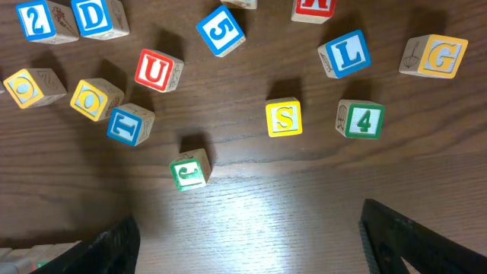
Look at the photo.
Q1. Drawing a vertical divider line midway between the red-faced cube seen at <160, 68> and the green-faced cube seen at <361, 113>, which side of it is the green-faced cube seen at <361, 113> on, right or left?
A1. right

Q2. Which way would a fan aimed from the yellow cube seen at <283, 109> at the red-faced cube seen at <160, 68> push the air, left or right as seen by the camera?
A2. left

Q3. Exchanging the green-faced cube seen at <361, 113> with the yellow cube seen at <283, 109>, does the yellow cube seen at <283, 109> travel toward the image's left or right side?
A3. right

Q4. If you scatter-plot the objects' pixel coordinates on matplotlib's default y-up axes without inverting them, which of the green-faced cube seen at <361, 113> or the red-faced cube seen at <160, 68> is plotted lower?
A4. the red-faced cube

